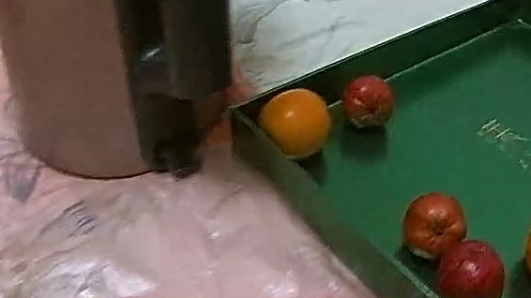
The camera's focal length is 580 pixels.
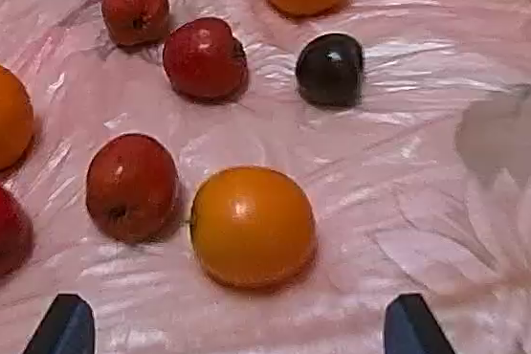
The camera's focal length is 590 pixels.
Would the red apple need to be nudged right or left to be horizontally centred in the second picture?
Right.
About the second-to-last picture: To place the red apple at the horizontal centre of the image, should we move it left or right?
Left.
